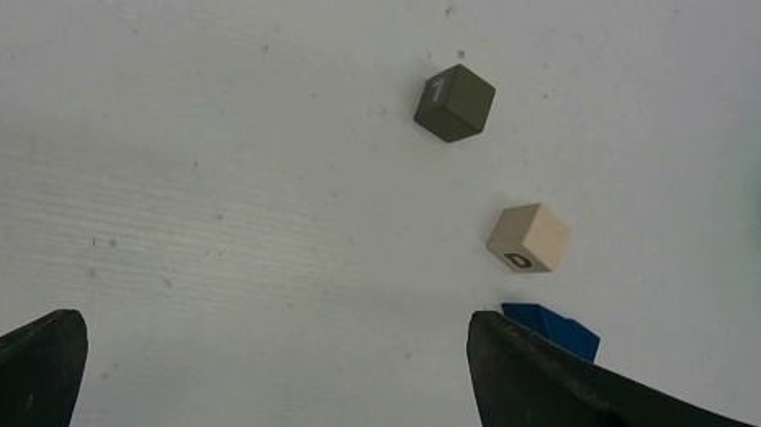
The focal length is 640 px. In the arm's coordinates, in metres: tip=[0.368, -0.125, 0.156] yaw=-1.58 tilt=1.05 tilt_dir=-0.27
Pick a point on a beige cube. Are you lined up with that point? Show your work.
Beige cube: at (529, 239)
Spot straight below the gripper: (136, 352)
Offset right in the picture ≈ 0.213 m
Offset up in the picture ≈ 0.065 m
Picture right, in the arm's axes = (cos(yaw), sin(yaw)) = (cos(-1.58), sin(-1.58)) = (-0.009, -1.000)
Picture up, in the arm's axes = (-sin(yaw), cos(yaw)) = (1.000, -0.009)
Move = offset right × picture right + offset up × picture up = 0.213 × (-0.009, -1.000) + 0.065 × (1.000, -0.009) = (0.063, -0.214) m
Target = tip + move = (0.368, -0.125) + (0.063, -0.214) = (0.431, -0.339) m
Distance to move = √(0.063² + (-0.214)²) = 0.223 m
Lined up (within 0.02 m)? 0.223 ≥ 0.02, so no
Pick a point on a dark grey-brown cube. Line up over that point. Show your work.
Dark grey-brown cube: at (454, 103)
Spot straight below the gripper: (136, 352)
Offset right in the picture ≈ 0.159 m
Offset up in the picture ≈ 0.134 m
Picture right, in the arm's axes = (cos(yaw), sin(yaw)) = (cos(-1.58), sin(-1.58)) = (-0.009, -1.000)
Picture up, in the arm's axes = (-sin(yaw), cos(yaw)) = (1.000, -0.009)
Move = offset right × picture right + offset up × picture up = 0.159 × (-0.009, -1.000) + 0.134 × (1.000, -0.009) = (0.133, -0.160) m
Target = tip + move = (0.368, -0.125) + (0.133, -0.160) = (0.501, -0.285) m
Distance to move = √(0.133² + (-0.160)²) = 0.208 m
Lined up before the move (within 0.02 m)? 0.208 ≥ 0.02, so no
